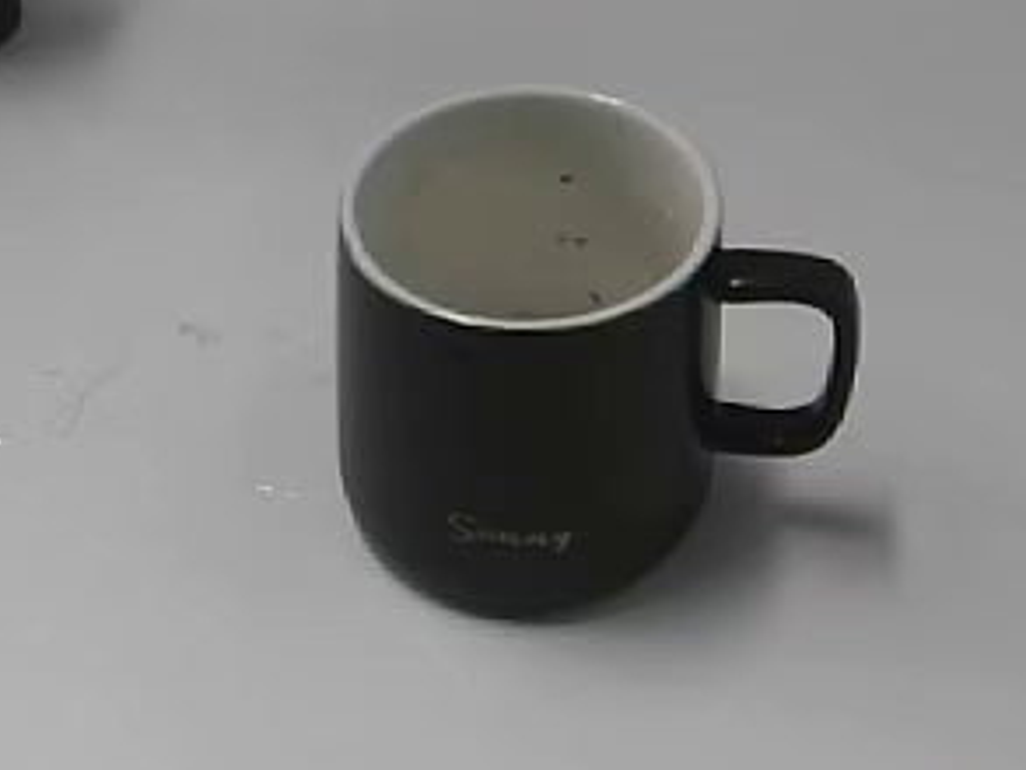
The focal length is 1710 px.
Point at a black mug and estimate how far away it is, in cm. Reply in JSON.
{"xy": [534, 274], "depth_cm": 41.6}
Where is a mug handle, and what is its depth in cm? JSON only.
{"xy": [744, 274], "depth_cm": 35.4}
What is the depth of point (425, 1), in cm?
54.1
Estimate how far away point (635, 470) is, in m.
0.363
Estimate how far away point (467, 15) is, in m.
0.537
